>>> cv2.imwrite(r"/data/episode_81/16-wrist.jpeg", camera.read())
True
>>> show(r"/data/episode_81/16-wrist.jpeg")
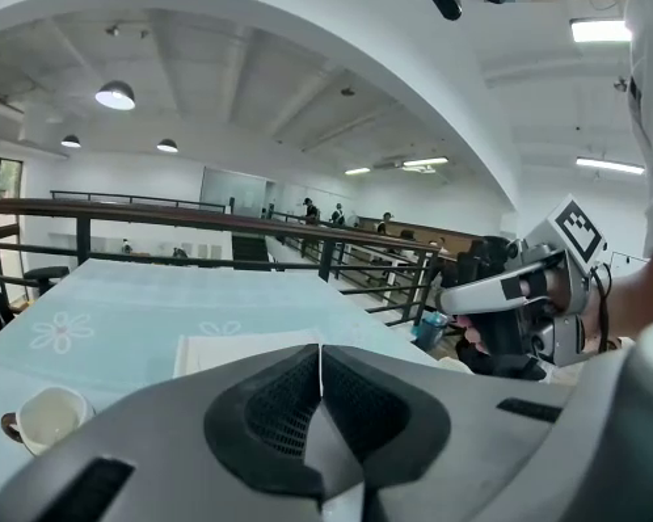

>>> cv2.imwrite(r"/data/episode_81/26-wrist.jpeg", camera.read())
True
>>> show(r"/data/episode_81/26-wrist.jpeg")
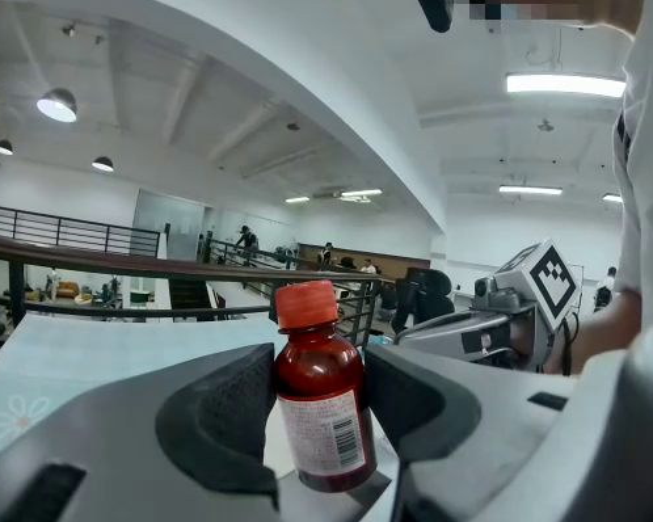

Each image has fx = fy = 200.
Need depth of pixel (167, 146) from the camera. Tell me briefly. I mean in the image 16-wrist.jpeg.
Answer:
Depth: 339.0 cm.
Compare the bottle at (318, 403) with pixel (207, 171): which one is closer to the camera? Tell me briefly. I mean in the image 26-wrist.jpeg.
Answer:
The bottle at (318, 403) is closer.
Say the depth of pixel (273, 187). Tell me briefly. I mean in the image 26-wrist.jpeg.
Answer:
Around 609.5 cm.
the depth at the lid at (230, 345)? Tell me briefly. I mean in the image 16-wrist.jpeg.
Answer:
That's 28.6 cm.
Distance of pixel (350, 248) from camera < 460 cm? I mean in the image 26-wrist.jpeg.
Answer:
No.
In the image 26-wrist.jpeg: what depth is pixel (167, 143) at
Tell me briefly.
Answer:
404.0 cm.
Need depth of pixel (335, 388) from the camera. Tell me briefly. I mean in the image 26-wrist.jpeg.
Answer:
8.3 cm or so.
